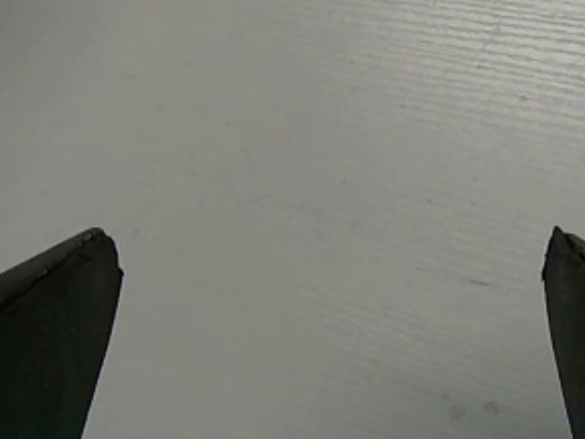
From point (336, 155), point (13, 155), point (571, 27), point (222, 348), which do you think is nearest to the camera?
point (571, 27)

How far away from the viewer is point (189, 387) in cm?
39.6

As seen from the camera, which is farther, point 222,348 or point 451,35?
point 222,348

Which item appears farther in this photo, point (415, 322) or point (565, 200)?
point (415, 322)

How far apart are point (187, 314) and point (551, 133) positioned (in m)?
0.19

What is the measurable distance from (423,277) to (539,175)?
0.219 ft

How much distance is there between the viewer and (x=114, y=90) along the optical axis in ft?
1.35

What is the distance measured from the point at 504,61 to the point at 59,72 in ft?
0.76

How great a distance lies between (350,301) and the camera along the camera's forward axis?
36.2cm

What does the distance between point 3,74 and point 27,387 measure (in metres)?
0.36

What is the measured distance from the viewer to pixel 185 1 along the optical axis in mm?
394

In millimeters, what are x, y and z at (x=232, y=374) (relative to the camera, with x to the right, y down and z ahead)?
(-28, 73, 386)

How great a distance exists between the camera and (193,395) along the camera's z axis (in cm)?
39.5

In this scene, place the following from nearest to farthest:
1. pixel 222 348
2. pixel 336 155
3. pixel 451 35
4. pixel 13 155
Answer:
1. pixel 451 35
2. pixel 336 155
3. pixel 222 348
4. pixel 13 155

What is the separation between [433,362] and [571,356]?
0.725ft

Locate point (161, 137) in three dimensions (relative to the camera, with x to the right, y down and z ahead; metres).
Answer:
(-0.064, -0.041, 0.400)

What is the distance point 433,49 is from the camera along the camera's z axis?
1.129 feet

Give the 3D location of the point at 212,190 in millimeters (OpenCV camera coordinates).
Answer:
(-38, -15, 389)

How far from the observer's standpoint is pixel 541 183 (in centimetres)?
32.7

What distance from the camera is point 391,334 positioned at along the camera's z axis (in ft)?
1.16

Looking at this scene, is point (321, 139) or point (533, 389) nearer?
point (533, 389)

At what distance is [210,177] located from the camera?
0.39 metres

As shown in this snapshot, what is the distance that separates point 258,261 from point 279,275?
1.2 centimetres
